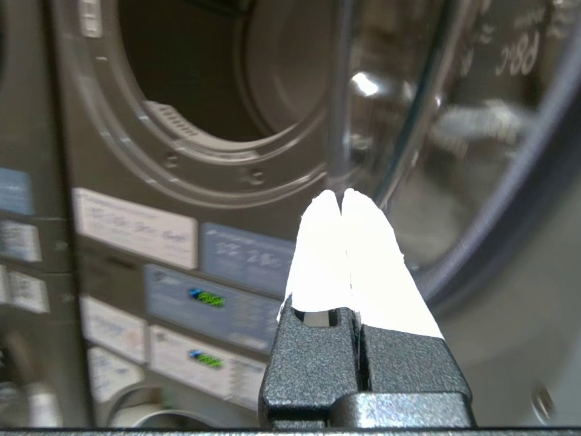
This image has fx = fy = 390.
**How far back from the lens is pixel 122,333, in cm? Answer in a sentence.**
It's roughly 83.8 cm from the lens.

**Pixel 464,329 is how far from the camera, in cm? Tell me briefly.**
Looks like 51.9 cm.

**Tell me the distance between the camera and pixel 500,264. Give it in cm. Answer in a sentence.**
It's 47.8 cm away.

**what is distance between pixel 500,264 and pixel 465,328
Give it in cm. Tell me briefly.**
About 10.3 cm apart.

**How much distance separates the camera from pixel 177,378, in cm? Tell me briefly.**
About 80.4 cm from the camera.

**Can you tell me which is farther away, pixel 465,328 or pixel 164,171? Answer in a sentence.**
I think pixel 164,171.

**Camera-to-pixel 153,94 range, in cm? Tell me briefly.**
72.8 cm, roughly.

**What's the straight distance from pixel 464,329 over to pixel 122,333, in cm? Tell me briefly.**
67.2 cm

